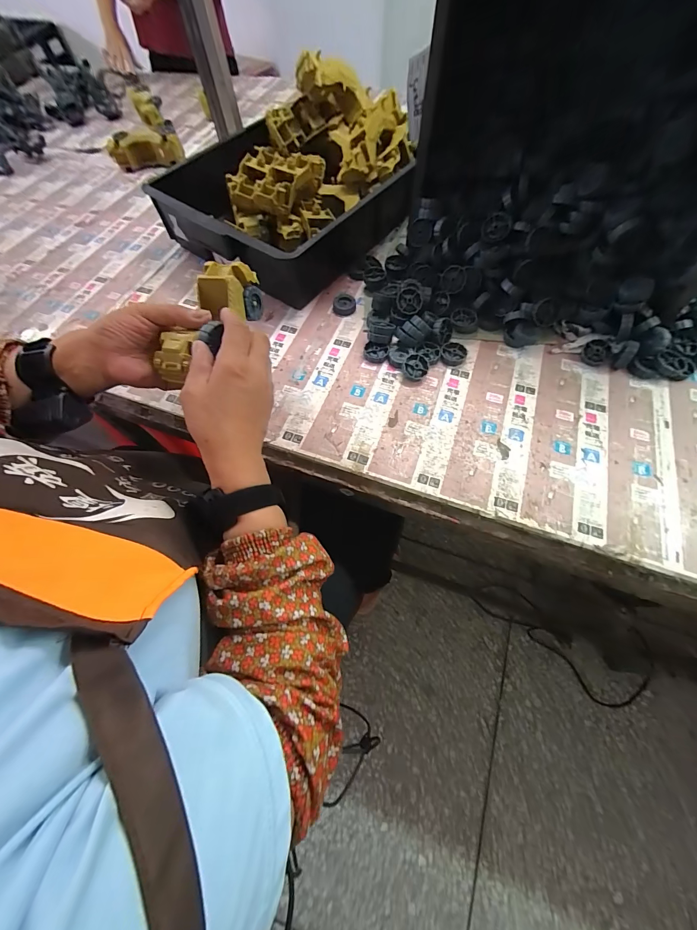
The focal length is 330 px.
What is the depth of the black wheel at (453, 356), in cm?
51.5
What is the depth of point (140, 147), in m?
0.787
